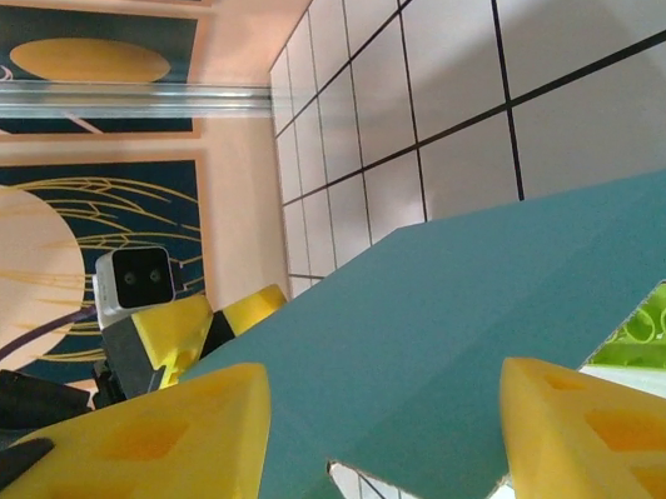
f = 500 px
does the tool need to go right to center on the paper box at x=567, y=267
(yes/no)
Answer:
Yes.
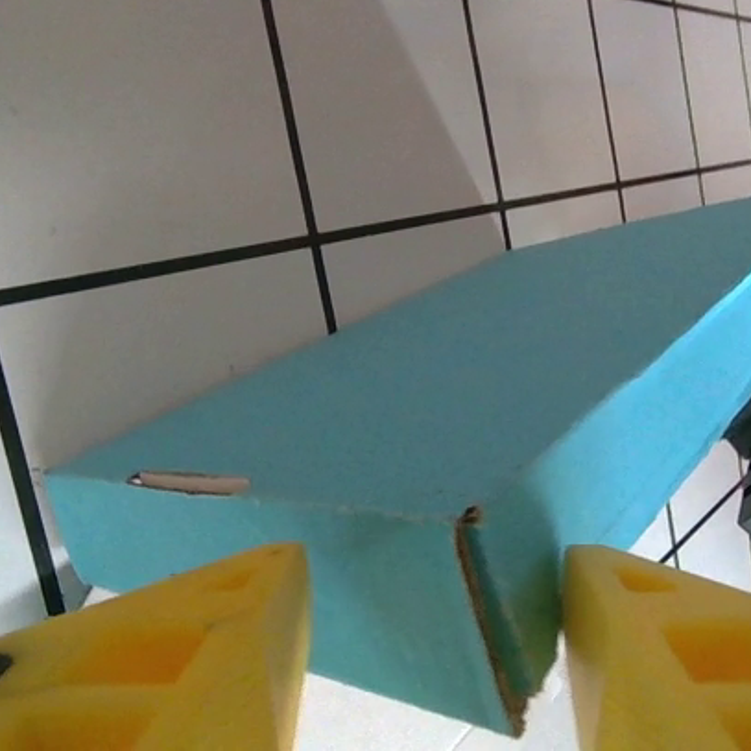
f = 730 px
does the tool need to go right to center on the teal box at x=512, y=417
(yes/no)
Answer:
Yes.
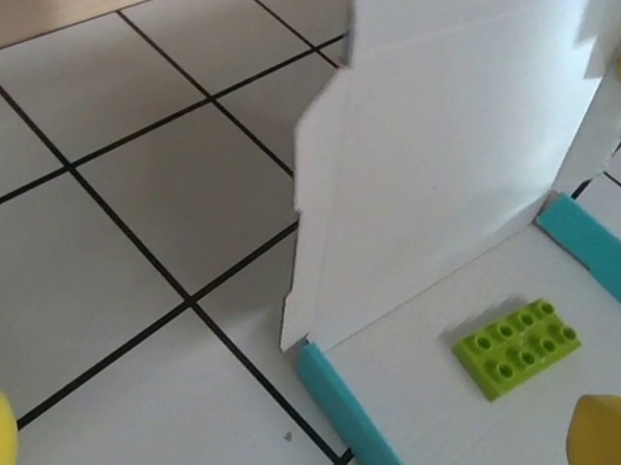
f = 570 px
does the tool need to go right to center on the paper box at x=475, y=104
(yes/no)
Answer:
Yes.
